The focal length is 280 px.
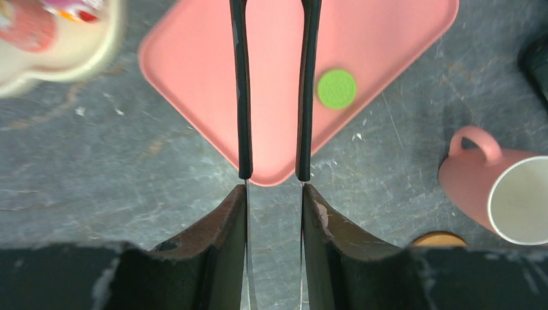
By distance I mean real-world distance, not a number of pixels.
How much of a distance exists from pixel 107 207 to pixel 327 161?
0.28 m

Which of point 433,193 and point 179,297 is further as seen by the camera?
point 433,193

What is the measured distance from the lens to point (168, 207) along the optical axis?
351 millimetres

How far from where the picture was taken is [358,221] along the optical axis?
0.35 meters

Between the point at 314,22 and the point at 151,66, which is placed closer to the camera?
the point at 314,22

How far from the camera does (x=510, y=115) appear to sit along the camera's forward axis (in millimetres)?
327

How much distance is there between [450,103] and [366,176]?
12.9cm

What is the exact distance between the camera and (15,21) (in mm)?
281

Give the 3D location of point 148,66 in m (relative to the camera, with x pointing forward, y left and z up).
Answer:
(0.315, 0.147, 0.101)

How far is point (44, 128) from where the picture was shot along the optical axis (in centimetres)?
33.4

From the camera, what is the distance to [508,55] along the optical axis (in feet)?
1.03

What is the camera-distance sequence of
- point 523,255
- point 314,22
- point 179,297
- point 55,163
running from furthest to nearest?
point 55,163 > point 314,22 > point 179,297 > point 523,255

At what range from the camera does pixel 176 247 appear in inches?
2.83

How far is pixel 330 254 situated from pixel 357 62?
28.6 cm

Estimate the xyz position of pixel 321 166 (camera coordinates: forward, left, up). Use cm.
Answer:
(34.0, -5.2, -1.3)

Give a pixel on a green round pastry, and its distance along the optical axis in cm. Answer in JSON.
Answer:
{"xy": [337, 88], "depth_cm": 31.1}

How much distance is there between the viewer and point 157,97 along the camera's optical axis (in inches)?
12.86

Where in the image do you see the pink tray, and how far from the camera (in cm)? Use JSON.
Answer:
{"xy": [194, 72], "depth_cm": 31.8}

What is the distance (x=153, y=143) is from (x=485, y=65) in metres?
0.40
